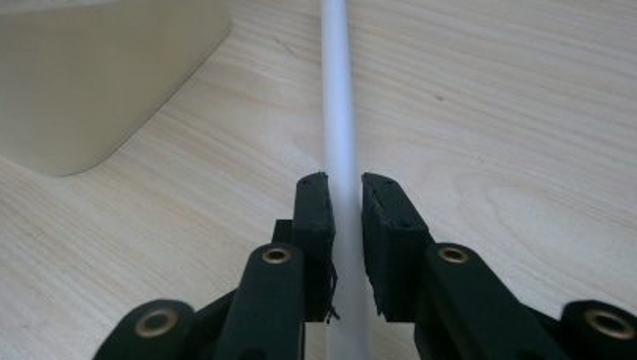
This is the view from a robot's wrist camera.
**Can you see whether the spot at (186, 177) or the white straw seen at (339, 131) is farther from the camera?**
spot at (186, 177)

